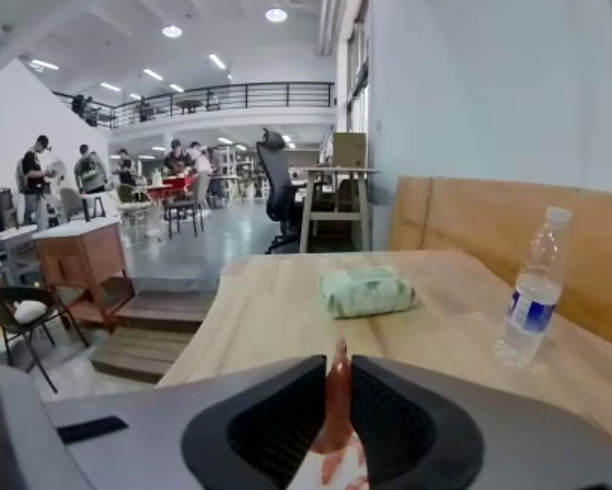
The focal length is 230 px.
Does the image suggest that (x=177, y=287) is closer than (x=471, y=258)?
No

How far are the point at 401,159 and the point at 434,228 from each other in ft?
2.551

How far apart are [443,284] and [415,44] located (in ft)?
5.300

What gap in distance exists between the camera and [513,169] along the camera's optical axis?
0.530 metres

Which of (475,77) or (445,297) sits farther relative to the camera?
(475,77)

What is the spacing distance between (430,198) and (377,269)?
2.564 ft

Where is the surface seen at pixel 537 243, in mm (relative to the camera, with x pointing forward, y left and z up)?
(198, -286, 3)

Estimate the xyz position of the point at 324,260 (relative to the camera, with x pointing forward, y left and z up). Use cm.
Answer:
(70.2, -5.7, -4.7)

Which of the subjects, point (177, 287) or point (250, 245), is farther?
point (250, 245)

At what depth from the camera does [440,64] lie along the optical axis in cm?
87.5

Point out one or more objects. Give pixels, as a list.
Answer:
- reddish shrimp [335,392]

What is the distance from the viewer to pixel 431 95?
101.4 cm

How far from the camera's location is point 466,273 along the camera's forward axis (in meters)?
0.544

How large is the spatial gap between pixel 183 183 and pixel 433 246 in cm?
446.4

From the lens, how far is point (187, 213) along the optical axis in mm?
4444

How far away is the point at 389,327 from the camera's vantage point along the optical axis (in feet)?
1.186

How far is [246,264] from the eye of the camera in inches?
26.63

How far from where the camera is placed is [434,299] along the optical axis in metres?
0.434
